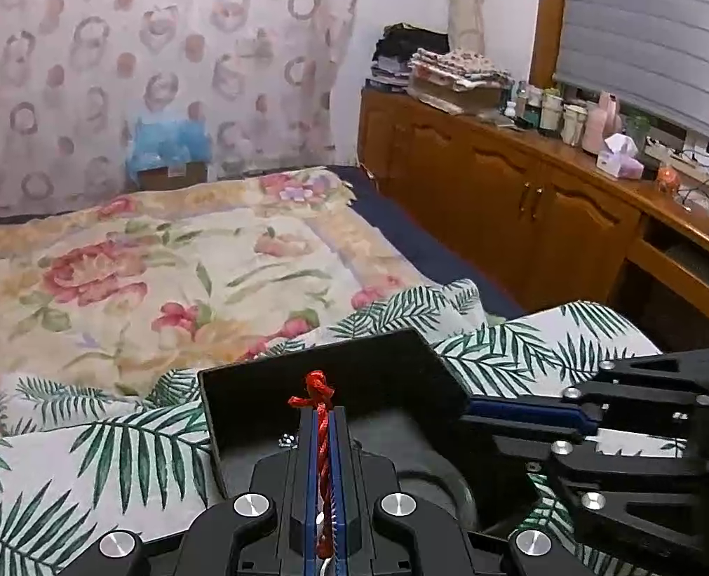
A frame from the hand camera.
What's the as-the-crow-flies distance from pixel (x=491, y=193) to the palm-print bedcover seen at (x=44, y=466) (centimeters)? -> 155.7cm.
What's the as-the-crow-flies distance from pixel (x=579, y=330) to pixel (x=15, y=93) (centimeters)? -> 202.2cm.
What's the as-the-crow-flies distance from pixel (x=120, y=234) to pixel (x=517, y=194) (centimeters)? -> 125.9cm.
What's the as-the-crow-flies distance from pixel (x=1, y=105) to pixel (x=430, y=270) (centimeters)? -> 180.7cm.
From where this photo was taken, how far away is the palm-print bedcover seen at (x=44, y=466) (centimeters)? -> 19.3cm.
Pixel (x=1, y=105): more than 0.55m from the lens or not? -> Yes.
